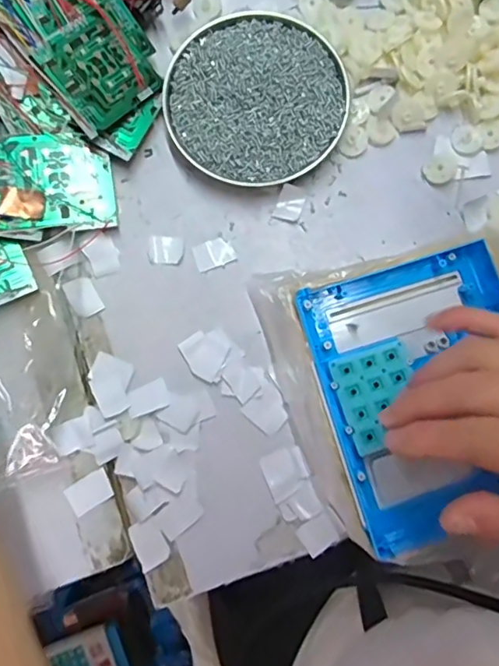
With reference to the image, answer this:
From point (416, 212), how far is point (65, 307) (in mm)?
270

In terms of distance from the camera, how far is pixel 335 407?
1.165 feet

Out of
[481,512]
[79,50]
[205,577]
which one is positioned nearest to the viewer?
[481,512]

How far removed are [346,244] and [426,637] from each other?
23.7cm

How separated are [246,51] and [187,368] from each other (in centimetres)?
23.9

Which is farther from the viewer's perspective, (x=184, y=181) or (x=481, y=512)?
(x=184, y=181)

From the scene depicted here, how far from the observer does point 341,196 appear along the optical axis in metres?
0.396

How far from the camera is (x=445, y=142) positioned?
15.45 inches

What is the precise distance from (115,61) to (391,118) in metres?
0.212

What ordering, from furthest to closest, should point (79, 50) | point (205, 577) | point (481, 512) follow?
point (205, 577) > point (79, 50) > point (481, 512)

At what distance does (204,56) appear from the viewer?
1.222 ft

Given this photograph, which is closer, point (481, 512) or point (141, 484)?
point (481, 512)

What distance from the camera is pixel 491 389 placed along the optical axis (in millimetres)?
256

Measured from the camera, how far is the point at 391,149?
0.394 m

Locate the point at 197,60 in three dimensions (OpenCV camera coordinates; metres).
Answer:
(-0.039, -0.205, 0.373)

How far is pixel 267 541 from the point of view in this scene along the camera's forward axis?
1.297 feet

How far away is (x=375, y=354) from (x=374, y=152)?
15.8 cm

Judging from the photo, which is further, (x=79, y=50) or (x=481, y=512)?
(x=79, y=50)

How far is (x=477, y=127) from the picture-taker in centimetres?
38.4

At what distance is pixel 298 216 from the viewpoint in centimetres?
39.5

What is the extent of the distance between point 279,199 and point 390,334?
0.128 meters

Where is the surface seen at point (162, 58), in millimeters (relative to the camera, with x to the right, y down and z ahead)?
(-71, -222, 402)

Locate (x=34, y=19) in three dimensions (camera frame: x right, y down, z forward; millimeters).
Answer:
(-150, -218, 340)
